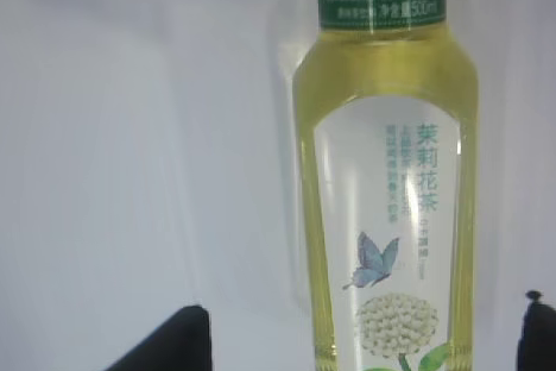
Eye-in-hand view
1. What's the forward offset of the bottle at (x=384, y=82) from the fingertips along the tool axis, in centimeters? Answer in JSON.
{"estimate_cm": 6.8}
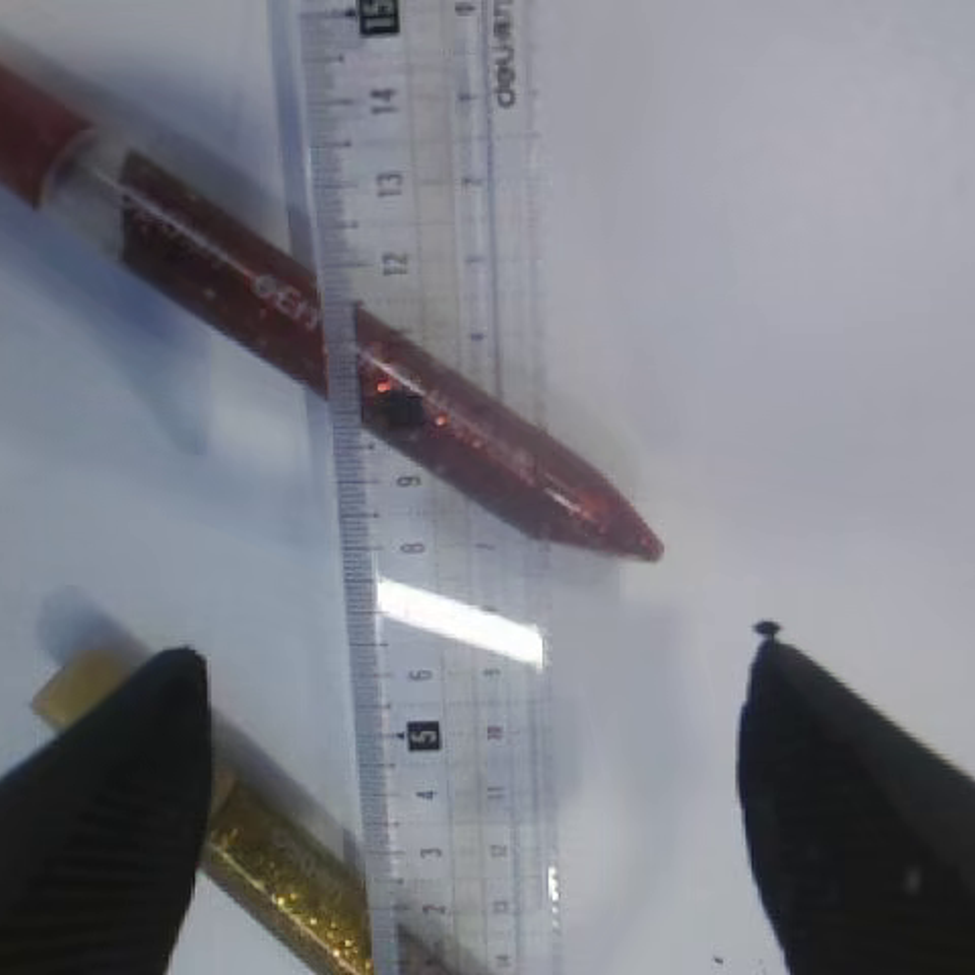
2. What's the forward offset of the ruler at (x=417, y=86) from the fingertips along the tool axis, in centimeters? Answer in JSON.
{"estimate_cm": 4.3}
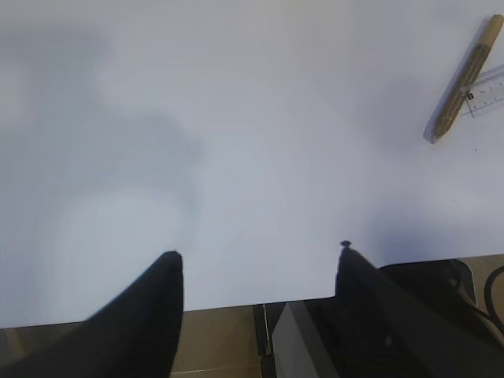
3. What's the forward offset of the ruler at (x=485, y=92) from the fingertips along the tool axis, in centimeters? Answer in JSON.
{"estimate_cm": 26.5}
